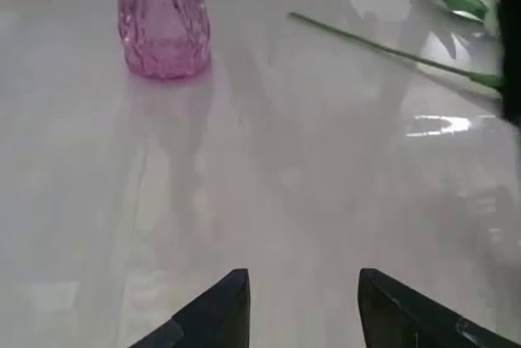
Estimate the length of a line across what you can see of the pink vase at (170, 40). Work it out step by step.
Real size ≈ 6.3 cm
Edges: (120, 40), (209, 40)
Apparent size = 209 - 120 = 89 px
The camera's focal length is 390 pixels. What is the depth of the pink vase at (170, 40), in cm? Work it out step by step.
Distance = focal length × real size / apparent size = 390 × 6.3 / 89 = 27.6 cm
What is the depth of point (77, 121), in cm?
26.0
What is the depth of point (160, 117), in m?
0.269
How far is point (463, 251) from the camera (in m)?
0.217
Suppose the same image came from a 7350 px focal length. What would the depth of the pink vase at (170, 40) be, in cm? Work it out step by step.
Distance = focal length × real size / apparent size = 7350 × 6.3 / 89 = 520.3 cm
